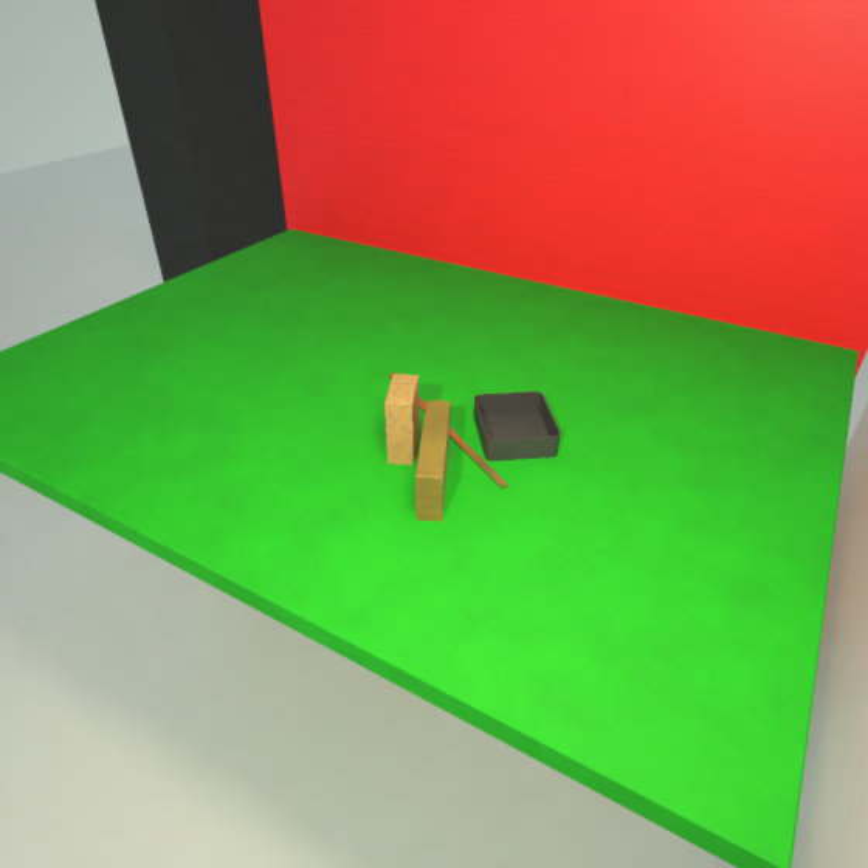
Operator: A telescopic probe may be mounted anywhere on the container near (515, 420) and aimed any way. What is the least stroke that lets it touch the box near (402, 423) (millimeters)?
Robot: 74 millimetres
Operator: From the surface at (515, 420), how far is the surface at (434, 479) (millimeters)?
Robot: 224 millimetres
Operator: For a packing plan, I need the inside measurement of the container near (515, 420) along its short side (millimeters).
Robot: 87 millimetres
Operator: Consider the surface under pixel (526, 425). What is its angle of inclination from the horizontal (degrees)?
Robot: 0 degrees
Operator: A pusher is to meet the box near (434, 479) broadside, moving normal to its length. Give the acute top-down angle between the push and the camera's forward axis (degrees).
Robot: 86 degrees
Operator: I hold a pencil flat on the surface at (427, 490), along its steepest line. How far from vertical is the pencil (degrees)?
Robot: 0 degrees
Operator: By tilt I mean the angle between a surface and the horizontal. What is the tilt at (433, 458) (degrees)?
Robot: 0 degrees
